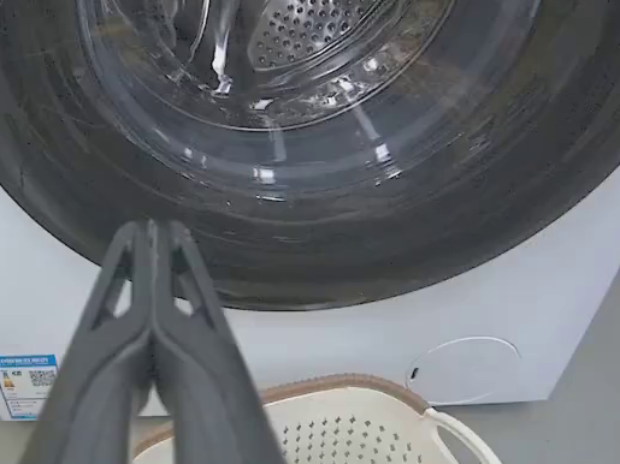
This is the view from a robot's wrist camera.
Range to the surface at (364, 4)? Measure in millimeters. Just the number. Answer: 447
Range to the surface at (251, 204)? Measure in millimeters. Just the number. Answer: 464
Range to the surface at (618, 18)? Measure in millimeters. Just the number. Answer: 401
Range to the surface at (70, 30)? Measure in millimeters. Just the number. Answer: 370
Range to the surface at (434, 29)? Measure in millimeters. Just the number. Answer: 469
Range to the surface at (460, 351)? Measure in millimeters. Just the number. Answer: 631
